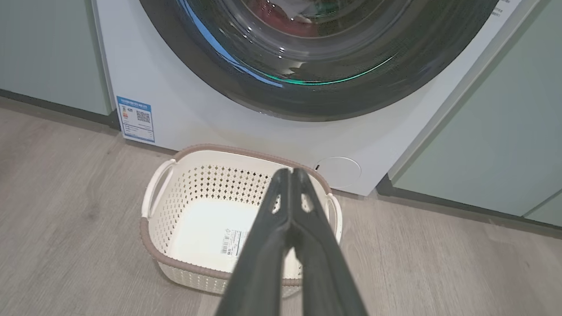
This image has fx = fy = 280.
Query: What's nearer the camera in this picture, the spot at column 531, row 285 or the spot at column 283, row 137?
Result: the spot at column 283, row 137
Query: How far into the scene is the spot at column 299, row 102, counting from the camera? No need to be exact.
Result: about 47 centimeters
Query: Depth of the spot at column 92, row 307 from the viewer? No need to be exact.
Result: about 45 centimeters
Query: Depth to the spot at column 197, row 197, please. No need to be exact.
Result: about 59 centimeters
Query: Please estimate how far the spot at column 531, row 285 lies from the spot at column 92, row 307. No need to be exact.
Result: about 98 centimeters
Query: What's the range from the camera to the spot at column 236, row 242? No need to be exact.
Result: about 57 centimeters
